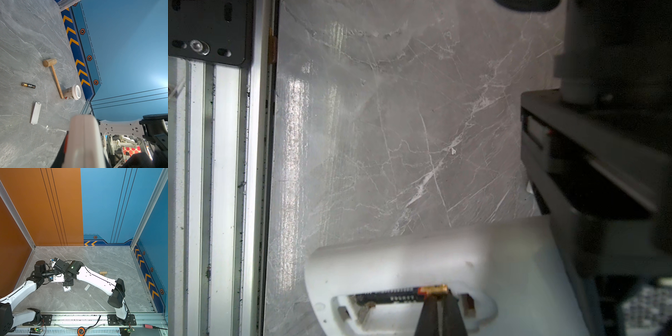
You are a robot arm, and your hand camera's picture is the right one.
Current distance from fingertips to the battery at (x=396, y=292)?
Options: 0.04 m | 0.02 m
0.02 m
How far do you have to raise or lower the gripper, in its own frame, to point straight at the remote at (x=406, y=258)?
0.02 m up
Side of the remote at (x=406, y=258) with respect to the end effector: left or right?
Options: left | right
left
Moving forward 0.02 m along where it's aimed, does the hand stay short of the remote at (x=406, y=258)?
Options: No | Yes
No
